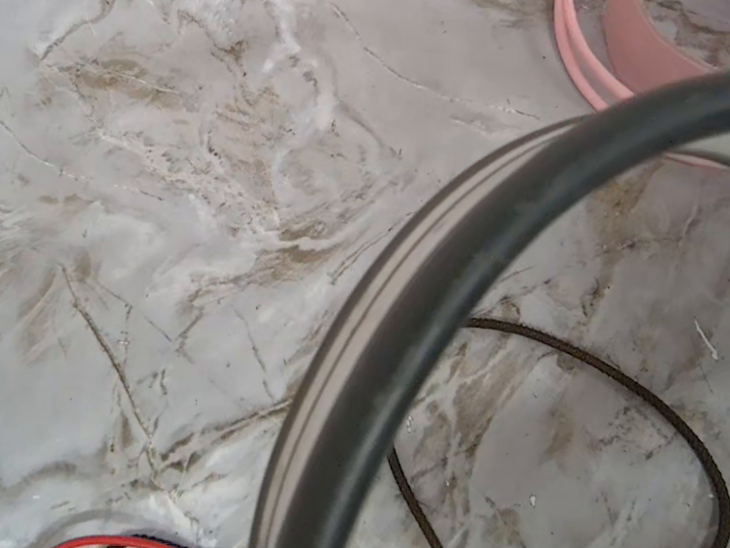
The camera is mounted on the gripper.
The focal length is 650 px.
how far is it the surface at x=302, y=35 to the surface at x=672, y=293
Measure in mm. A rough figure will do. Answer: In the real scene, the surface at x=302, y=35 and the surface at x=672, y=293 are separated by 228 mm, point to point.
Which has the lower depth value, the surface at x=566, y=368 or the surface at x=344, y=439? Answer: Of the surface at x=566, y=368 and the surface at x=344, y=439, the lower depth value goes to the surface at x=344, y=439.
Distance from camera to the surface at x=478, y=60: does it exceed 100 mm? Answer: yes
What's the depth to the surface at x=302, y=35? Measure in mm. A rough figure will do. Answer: The distance from the camera to the surface at x=302, y=35 comes out to 362 mm.
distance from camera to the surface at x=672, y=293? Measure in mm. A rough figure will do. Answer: In camera coordinates, the surface at x=672, y=293 has a depth of 336 mm.
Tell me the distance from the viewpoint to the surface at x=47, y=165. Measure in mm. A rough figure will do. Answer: The surface at x=47, y=165 appears at a camera distance of 322 mm.
